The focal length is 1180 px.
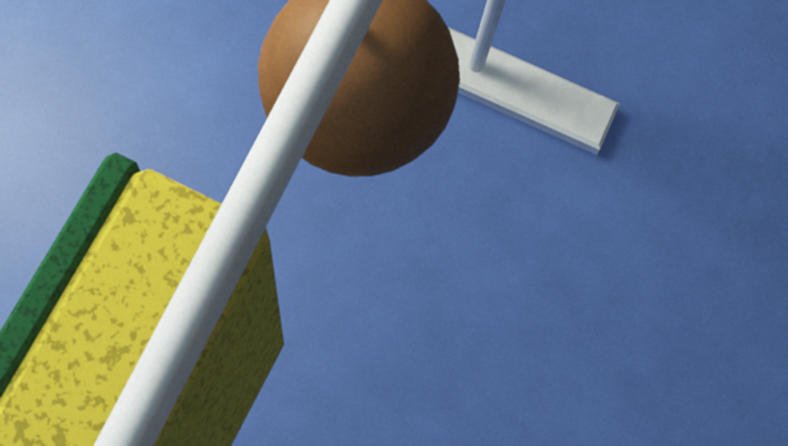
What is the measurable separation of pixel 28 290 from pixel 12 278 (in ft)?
1.384

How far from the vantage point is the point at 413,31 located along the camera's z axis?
0.234 metres

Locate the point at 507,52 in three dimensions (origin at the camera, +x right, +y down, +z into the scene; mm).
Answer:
(64, -96, 662)

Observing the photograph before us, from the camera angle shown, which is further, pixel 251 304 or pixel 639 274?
pixel 639 274

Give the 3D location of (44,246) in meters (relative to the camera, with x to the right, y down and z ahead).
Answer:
(-0.182, 0.012, 0.614)

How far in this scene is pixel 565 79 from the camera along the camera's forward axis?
2.126 ft

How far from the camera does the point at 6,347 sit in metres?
0.205

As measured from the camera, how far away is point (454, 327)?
61.5 cm

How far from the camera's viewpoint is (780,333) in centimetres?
62.5

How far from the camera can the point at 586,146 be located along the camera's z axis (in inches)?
25.22

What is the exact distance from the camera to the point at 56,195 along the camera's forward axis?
62.3cm

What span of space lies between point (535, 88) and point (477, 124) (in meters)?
0.037

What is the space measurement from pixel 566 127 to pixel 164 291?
453mm

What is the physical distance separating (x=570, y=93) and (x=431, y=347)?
15.9cm

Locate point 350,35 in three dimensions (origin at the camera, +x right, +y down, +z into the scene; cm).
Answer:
(-0.8, -3.3, 21.0)

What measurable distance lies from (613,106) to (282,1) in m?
0.194

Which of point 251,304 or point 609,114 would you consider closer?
point 251,304

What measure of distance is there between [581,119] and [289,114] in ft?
1.488

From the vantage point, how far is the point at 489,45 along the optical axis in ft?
2.011

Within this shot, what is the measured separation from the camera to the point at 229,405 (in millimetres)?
268

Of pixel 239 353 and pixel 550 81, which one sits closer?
pixel 239 353
